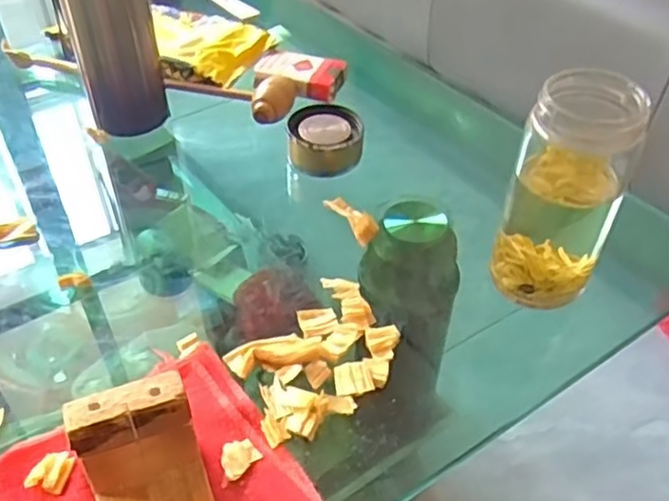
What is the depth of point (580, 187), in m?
0.411
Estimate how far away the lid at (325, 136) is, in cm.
60.2
